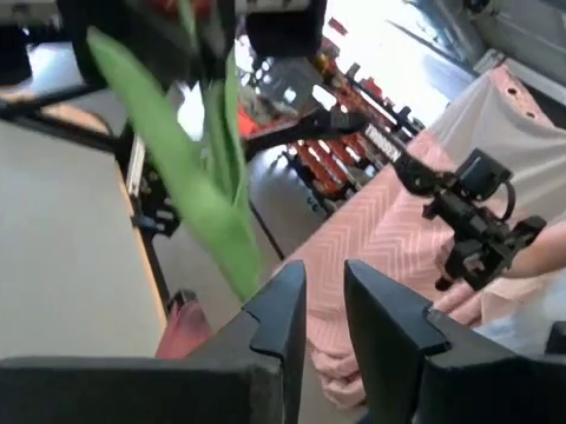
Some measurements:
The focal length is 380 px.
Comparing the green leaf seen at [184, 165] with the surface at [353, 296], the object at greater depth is the green leaf seen at [184, 165].
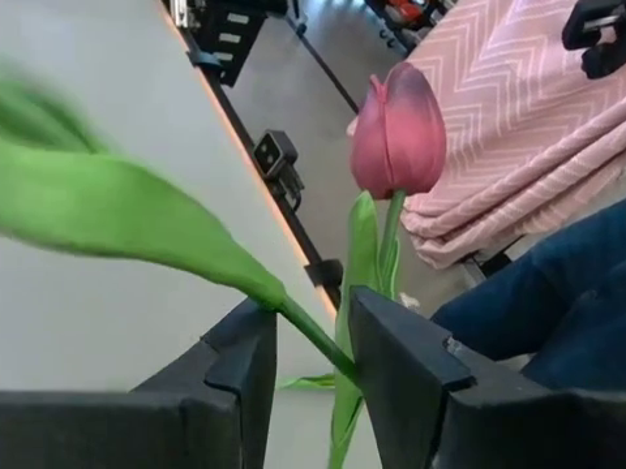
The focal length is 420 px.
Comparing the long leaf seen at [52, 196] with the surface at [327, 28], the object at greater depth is the surface at [327, 28].
